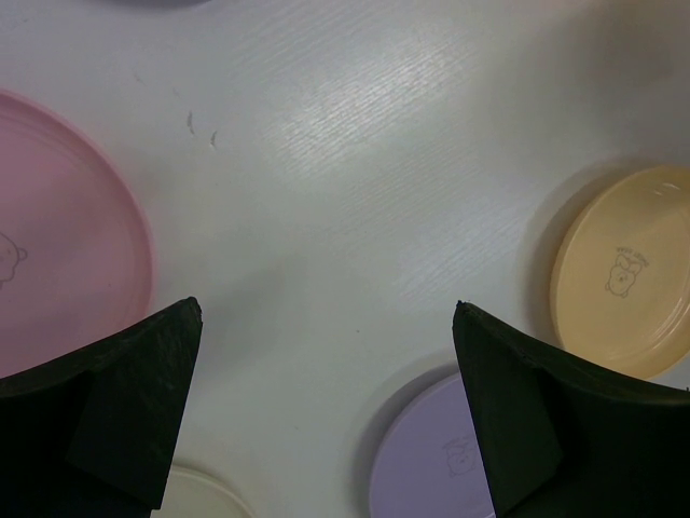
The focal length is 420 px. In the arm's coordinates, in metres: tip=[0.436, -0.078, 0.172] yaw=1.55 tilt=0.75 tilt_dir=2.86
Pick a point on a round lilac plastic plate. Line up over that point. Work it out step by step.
Round lilac plastic plate: pixel (427, 475)
Where the gripper would land: (287, 253)
Error right in the image ≈ 0.117 m
Error up in the image ≈ -0.204 m
Image right, in the arm's axes = (cos(yaw), sin(yaw)) = (cos(1.55), sin(1.55)) = (0.021, 1.000)
Image up, in the arm's axes = (-sin(yaw), cos(yaw)) = (-1.000, 0.021)
Move = error right × image right + error up × image up = 0.117 × (0.021, 1.000) + (-0.204) × (-1.000, 0.021) = (0.206, 0.113) m
New position = tip + move = (0.436, -0.078) + (0.206, 0.113) = (0.642, 0.035) m
Length of the move = √(0.206² + 0.113²) = 0.235 m
Already lined up (within 0.02 m)? 0.235 ≥ 0.02, so no
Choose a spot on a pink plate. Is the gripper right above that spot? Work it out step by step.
Pink plate: pixel (76, 243)
Where the gripper would land: (287, 253)
Error right in the image ≈ -0.131 m
Error up in the image ≈ 0.013 m
Image right, in the arm's axes = (cos(yaw), sin(yaw)) = (cos(1.55), sin(1.55)) = (0.021, 1.000)
Image up, in the arm's axes = (-sin(yaw), cos(yaw)) = (-1.000, 0.021)
Move = error right × image right + error up × image up = -0.131 × (0.021, 1.000) + 0.013 × (-1.000, 0.021) = (-0.016, -0.131) m
New position = tip + move = (0.436, -0.078) + (-0.016, -0.131) = (0.420, -0.209) m
Length of the move = √((-0.016)² + (-0.131)²) = 0.132 m
Lined up (within 0.02 m)? 0.132 ≥ 0.02, so no
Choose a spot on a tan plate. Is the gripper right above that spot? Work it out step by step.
Tan plate: pixel (621, 272)
Where the gripper would land: (287, 253)
Error right in the image ≈ 0.301 m
Error up in the image ≈ -0.031 m
Image right, in the arm's axes = (cos(yaw), sin(yaw)) = (cos(1.55), sin(1.55)) = (0.021, 1.000)
Image up, in the arm's axes = (-sin(yaw), cos(yaw)) = (-1.000, 0.021)
Move = error right × image right + error up × image up = 0.301 × (0.021, 1.000) + (-0.031) × (-1.000, 0.021) = (0.037, 0.300) m
New position = tip + move = (0.436, -0.078) + (0.037, 0.300) = (0.473, 0.222) m
Length of the move = √(0.037² + 0.300²) = 0.302 m
Lined up (within 0.02 m)? 0.302 ≥ 0.02, so no
